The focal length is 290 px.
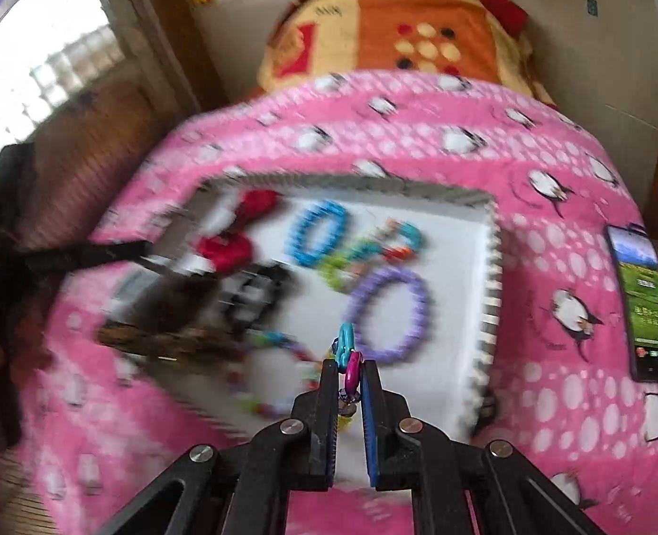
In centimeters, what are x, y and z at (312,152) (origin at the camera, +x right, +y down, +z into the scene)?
(-2.2, -14.9, 35.9)

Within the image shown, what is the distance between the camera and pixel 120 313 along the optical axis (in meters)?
0.216

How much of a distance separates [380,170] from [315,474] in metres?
0.304

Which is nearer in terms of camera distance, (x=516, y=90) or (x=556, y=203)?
(x=556, y=203)

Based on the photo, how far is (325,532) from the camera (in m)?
0.125

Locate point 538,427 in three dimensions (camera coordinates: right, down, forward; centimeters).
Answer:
(13.5, 10.0, 13.1)

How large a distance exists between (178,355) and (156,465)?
10.1 centimetres

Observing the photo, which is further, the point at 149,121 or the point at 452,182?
the point at 149,121

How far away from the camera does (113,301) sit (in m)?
0.224

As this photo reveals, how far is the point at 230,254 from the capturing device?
26.9 cm

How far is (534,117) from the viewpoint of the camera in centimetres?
29.4

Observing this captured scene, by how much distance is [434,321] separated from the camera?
7.68 inches

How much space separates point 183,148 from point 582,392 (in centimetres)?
67.0

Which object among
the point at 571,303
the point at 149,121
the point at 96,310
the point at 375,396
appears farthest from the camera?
the point at 149,121

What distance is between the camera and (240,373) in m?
0.205

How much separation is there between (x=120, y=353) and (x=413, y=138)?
0.414 m

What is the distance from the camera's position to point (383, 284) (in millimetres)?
223

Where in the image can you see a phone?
(644,300)
